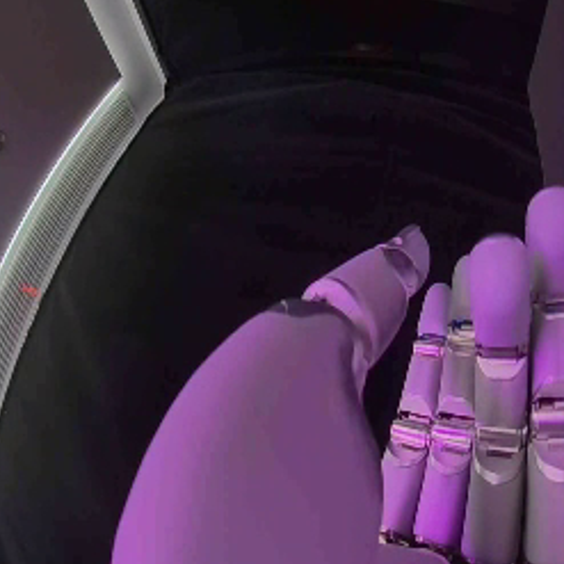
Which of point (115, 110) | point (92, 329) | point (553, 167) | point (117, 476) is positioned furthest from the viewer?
point (115, 110)

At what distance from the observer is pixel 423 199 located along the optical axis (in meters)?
0.721

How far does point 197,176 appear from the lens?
40.32 inches

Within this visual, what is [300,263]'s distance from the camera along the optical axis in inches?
29.33

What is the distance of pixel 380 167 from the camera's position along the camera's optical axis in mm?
804

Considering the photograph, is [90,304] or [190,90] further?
[190,90]

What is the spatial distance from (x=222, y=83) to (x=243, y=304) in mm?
927

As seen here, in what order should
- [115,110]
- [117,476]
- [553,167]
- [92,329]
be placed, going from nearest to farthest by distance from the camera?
1. [553,167]
2. [117,476]
3. [92,329]
4. [115,110]

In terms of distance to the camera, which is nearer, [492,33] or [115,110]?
[492,33]

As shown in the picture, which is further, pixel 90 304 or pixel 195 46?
pixel 195 46

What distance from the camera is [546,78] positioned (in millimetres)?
411

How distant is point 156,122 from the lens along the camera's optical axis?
1326 mm

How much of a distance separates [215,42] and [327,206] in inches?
37.24

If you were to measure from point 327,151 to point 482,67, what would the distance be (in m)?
0.640

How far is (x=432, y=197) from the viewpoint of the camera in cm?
71.8

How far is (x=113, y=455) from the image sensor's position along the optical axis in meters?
0.700

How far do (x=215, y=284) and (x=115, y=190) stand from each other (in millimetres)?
709

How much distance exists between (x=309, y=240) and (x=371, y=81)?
1.918 ft

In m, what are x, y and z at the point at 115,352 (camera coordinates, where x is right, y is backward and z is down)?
(-0.487, -0.829, 0.141)

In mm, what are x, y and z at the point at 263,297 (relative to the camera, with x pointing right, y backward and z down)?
(-43, -735, 29)

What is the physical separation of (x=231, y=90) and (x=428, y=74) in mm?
755

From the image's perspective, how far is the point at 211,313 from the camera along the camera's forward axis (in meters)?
0.768

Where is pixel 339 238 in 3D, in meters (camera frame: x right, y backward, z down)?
(0.136, -0.742, -0.086)
